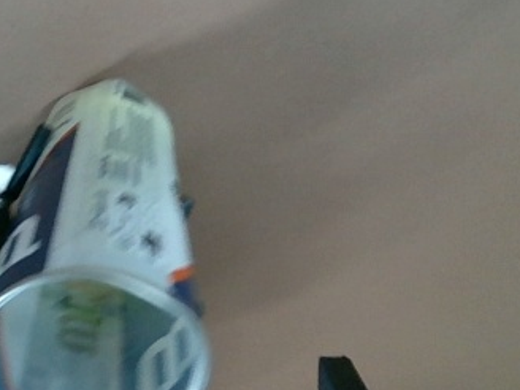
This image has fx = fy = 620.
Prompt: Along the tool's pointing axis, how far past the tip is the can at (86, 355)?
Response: Around 0.066 meters forward.

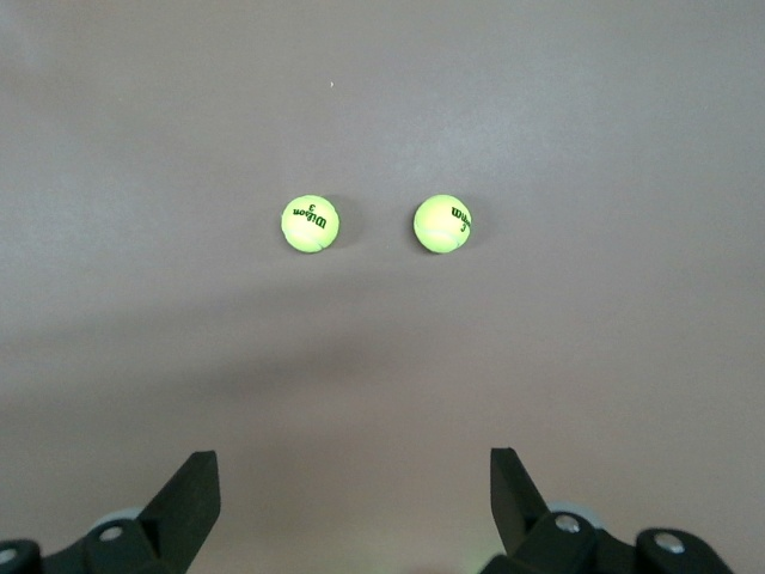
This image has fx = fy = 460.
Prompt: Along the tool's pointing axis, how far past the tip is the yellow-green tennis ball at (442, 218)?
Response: Around 0.377 meters forward.

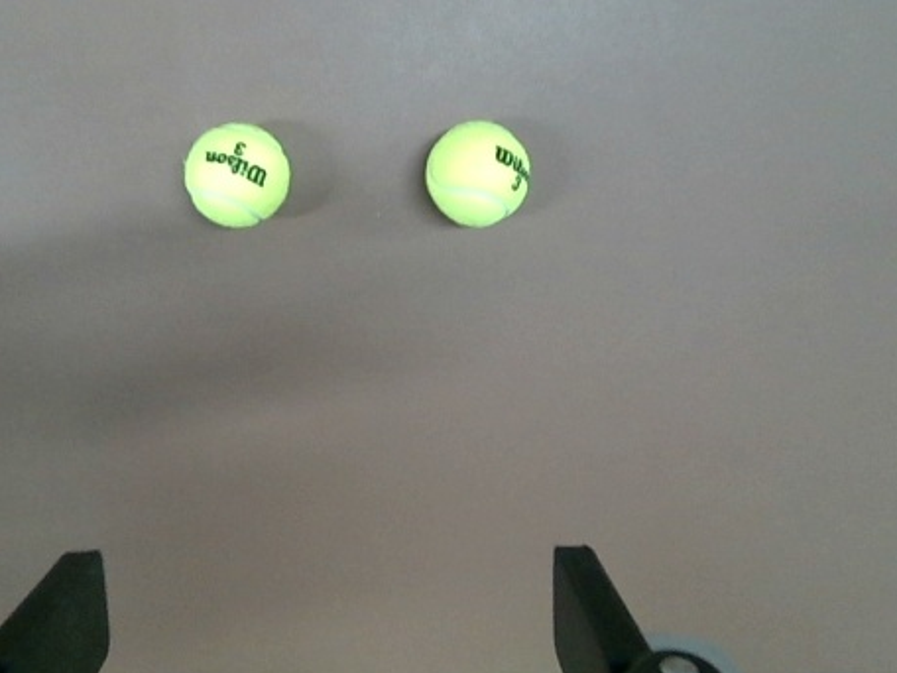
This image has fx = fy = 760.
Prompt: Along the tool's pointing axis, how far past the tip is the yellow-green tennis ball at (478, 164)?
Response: Around 0.326 meters forward.

